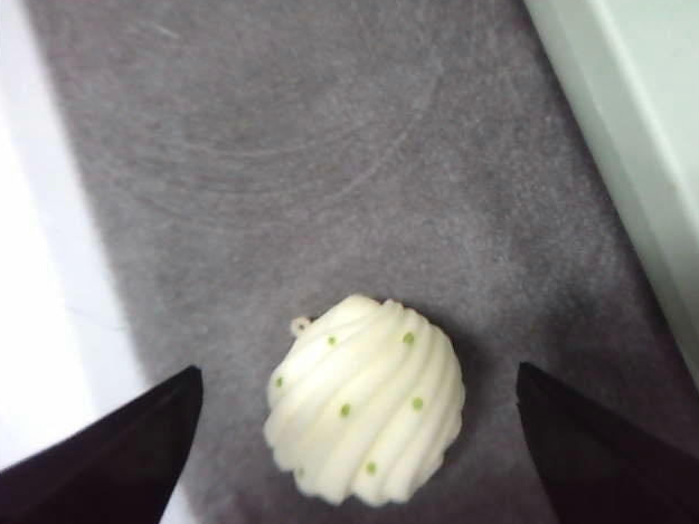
I'd like the distance from the camera to pixel (434,250). Tell me briefly.
From where the picture was taken, pixel (434,250) is about 16.3 centimeters away.
I'd like the distance from the camera to pixel (158,489). Tell me briefly.
From where the picture was taken, pixel (158,489) is about 10.2 centimeters away.
I'd like the distance from the camera to pixel (285,253). Tell me briefly.
From where the picture was taken, pixel (285,253) is about 16.4 centimeters away.
I'd like the distance from the camera to pixel (384,513). Tell me briefly.
From where the picture was taken, pixel (384,513) is about 15.5 centimeters away.
